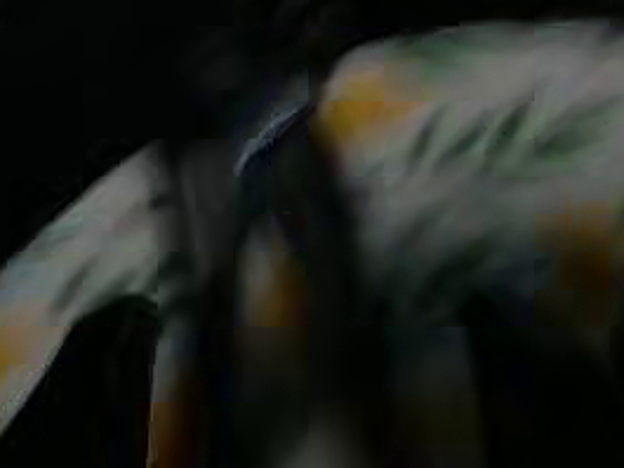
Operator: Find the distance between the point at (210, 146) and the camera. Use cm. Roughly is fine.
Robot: 18
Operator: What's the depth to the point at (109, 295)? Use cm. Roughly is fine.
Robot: 16
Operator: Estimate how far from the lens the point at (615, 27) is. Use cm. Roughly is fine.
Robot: 17
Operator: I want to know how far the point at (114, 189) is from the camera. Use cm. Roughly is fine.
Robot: 19
